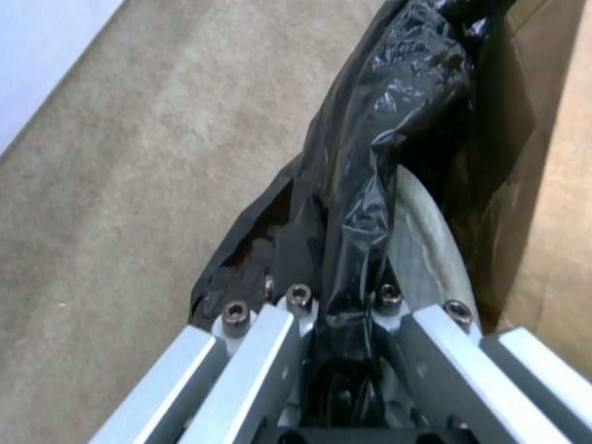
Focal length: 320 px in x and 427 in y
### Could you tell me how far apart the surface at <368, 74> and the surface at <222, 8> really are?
Best guess: 740mm.

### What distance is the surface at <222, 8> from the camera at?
It's roughly 734mm from the lens.

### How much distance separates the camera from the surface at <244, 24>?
Around 738mm.

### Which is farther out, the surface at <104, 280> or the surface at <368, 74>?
Farther: the surface at <104, 280>

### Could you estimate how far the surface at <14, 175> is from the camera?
The surface at <14, 175> sits about 467mm away.

